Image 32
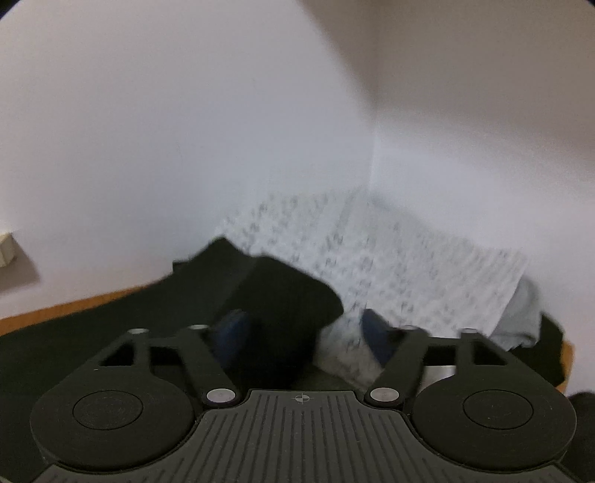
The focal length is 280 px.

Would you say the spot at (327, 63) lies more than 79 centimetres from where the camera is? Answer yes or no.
No

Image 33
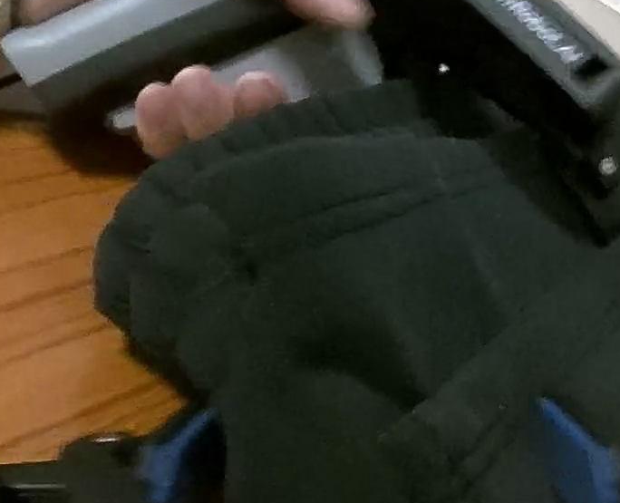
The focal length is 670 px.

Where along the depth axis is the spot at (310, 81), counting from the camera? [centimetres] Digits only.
20.8

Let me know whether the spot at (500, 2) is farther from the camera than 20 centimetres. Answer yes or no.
No

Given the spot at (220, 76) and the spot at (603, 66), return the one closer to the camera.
spot at (603, 66)

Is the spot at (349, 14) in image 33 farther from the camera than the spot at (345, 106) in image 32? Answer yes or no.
No

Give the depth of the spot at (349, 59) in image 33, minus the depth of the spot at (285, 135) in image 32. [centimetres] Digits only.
-21.3

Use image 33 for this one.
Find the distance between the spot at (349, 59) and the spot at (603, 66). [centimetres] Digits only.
7.9

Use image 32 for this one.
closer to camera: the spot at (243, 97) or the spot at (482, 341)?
spot at (482, 341)

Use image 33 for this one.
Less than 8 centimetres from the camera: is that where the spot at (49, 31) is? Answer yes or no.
No

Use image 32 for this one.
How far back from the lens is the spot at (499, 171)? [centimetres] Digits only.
26.0

